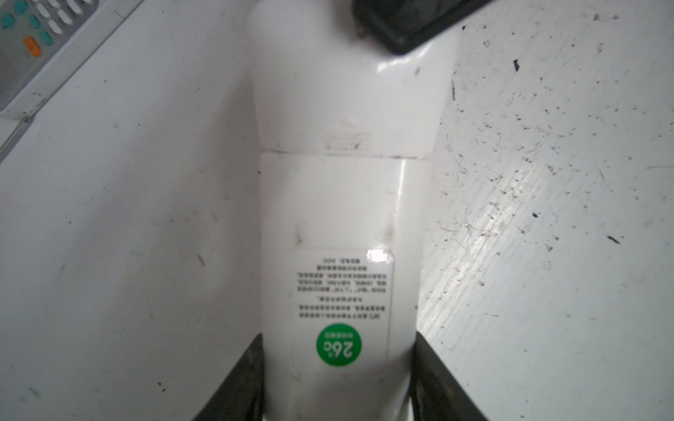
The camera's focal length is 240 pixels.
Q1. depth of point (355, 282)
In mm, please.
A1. Roughly 76 mm from the viewpoint.

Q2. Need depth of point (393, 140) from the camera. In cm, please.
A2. I'd estimate 7.0 cm.

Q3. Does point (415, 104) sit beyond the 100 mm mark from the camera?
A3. No.

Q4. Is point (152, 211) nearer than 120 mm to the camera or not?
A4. No.

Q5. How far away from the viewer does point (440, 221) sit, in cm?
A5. 14.4 cm, roughly.

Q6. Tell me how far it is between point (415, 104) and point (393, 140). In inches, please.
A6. It's about 0.5 in.

